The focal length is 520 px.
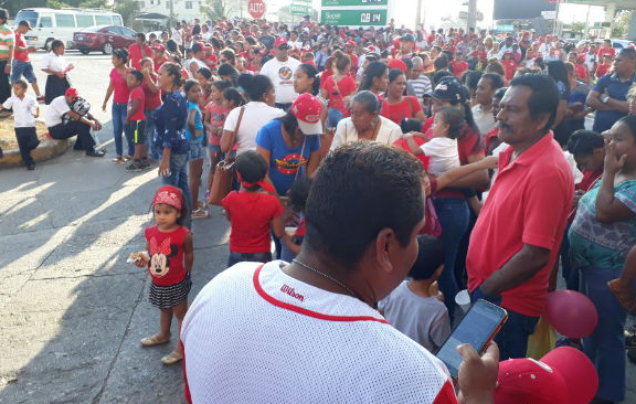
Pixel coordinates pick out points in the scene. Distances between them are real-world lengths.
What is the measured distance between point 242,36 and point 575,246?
17.3m

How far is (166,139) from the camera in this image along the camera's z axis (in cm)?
565

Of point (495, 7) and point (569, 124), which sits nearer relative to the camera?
point (569, 124)

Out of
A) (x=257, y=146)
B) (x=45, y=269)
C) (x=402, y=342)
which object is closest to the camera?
(x=402, y=342)

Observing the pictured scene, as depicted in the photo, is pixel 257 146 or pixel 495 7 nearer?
pixel 257 146

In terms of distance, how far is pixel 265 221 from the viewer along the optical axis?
3949mm

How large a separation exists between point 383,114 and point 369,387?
4.74 m

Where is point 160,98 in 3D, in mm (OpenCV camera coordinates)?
(-2610, -1712, 8663)

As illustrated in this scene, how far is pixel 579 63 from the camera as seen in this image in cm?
1358

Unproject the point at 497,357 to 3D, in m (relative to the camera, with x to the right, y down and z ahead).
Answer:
(0.46, 0.40, 1.34)

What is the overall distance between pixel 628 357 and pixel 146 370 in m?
3.50

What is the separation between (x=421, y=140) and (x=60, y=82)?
27.4 ft

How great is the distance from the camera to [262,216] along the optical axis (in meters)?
3.92

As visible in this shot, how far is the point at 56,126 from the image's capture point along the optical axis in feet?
29.8

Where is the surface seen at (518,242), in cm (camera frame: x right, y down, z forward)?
(95, 19, 245)

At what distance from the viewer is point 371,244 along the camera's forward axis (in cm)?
116

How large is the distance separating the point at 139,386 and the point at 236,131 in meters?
2.60

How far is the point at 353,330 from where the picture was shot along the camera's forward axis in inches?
40.6

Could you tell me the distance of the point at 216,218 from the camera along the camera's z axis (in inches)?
260

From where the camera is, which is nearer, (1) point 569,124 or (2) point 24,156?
(1) point 569,124

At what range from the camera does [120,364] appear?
368cm

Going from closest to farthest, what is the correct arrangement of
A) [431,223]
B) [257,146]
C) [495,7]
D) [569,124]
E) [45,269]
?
[431,223] → [257,146] → [45,269] → [569,124] → [495,7]

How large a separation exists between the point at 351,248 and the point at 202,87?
23.7ft
